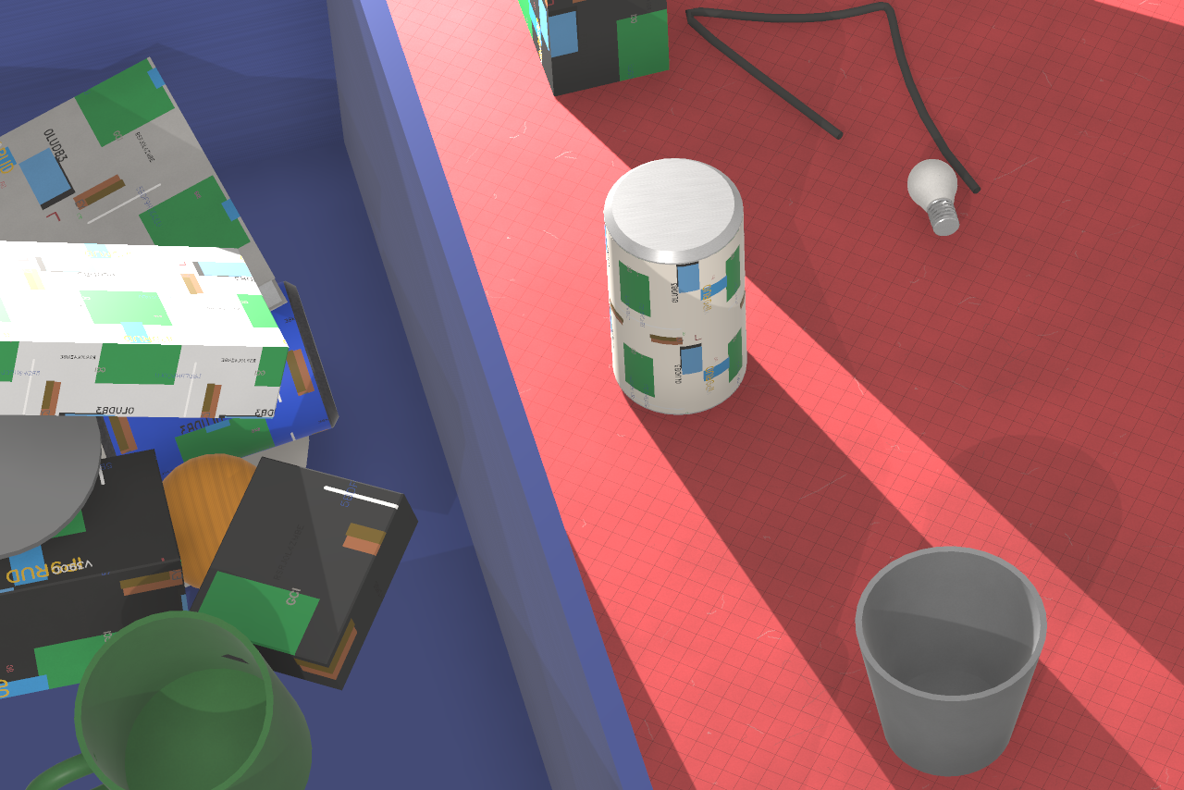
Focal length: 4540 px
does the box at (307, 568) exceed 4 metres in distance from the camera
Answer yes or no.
no

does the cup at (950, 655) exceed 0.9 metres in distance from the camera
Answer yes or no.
yes

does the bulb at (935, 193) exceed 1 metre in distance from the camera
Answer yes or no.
yes

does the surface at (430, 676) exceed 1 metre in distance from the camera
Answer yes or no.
yes

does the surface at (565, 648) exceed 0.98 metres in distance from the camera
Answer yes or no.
yes

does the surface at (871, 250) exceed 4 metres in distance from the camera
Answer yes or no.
no

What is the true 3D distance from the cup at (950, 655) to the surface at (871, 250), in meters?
0.26

